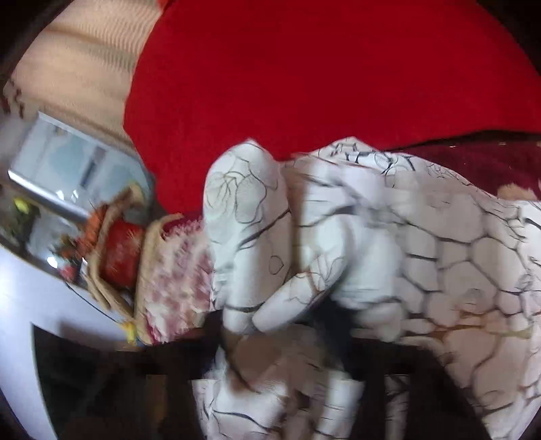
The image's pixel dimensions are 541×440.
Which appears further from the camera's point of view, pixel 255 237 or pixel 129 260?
pixel 129 260

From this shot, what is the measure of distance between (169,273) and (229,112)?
0.488m

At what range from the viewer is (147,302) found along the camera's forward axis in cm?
69.4

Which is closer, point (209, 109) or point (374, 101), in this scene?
point (374, 101)

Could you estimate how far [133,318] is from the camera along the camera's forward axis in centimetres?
73.8

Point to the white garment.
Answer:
(388, 257)

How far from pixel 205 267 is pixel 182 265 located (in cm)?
16.5

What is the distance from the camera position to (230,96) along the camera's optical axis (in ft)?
0.946

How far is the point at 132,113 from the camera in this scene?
1.680 ft

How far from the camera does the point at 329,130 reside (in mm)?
235

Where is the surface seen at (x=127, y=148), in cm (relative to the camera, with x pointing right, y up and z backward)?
(-90.8, 54.7, -97.2)

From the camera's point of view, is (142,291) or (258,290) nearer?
(258,290)

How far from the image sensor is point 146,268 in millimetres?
784

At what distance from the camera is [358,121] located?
8.00 inches

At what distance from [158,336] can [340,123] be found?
66.2 cm

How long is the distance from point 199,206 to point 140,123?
37.9 centimetres

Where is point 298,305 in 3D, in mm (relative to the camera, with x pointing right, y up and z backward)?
(10, -27, -79)

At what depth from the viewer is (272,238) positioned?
0.088 metres
